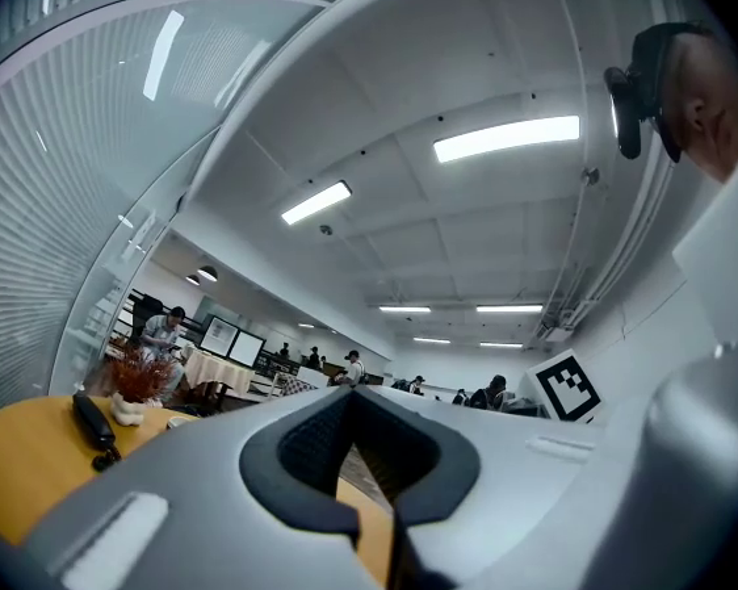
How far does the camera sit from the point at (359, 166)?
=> roughly 262.6 centimetres
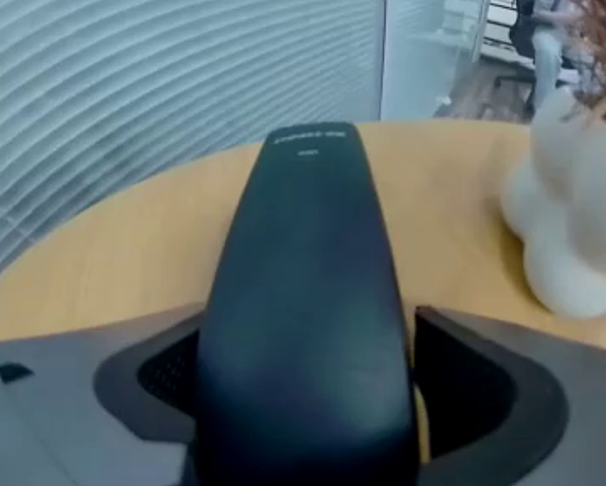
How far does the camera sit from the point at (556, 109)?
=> roughly 7.5 centimetres
